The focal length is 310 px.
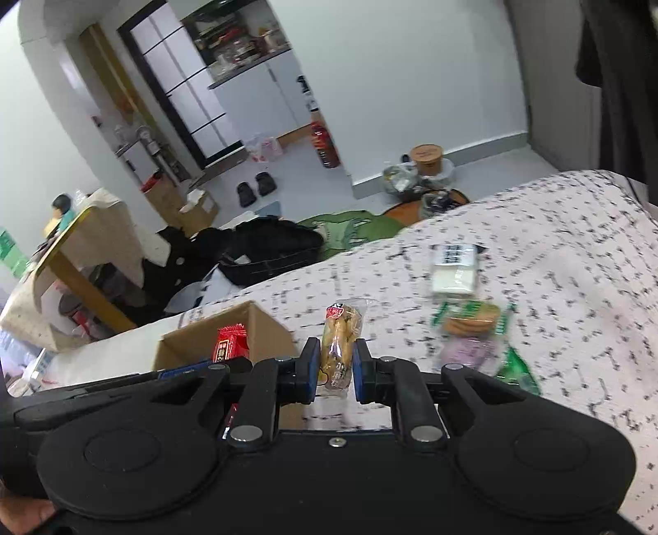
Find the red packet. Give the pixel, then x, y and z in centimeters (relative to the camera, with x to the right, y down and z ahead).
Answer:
[230, 344], at (-6.9, 4.7, 18.8)

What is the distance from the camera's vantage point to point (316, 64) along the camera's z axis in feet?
3.358

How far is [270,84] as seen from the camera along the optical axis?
2.021 metres

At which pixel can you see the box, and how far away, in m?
(263,329), 0.306 m

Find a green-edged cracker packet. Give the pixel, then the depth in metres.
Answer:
(473,323), 0.265 metres

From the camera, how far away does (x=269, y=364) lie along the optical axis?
92 millimetres

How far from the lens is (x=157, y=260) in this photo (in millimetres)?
978

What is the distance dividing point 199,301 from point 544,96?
1.658 m

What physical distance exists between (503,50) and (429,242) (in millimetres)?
1203

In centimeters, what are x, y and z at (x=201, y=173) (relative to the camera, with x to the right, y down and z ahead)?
(-142.4, -103.6, 289.5)

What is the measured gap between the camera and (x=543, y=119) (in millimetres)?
1006

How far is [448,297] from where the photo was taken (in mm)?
324

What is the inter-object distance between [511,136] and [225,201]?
1876 mm

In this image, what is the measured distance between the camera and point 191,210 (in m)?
1.733

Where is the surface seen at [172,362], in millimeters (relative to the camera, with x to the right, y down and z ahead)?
(-213, 117, 344)

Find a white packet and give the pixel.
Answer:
(455, 270)

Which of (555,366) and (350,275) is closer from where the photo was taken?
(555,366)

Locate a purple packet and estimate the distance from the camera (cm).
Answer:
(465,352), 26.1 cm

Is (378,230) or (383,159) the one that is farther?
(383,159)

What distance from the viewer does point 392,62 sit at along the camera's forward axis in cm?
101.4

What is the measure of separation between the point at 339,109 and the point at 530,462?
134.0cm

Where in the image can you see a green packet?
(516, 366)

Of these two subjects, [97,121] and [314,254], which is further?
[97,121]
